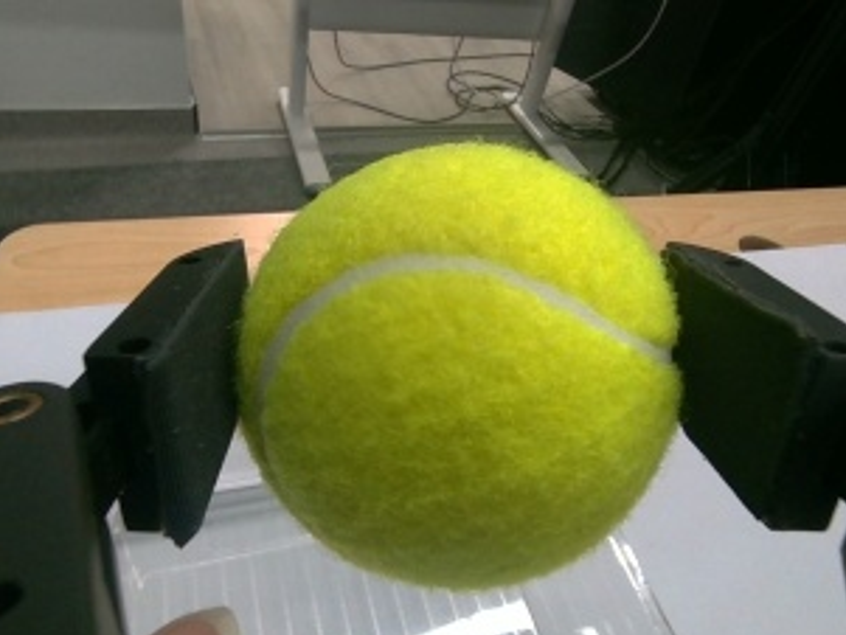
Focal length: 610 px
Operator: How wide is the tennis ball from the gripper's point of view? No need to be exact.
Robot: 3 in wide.
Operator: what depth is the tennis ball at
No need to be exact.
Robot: The camera is 3 in from the tennis ball.
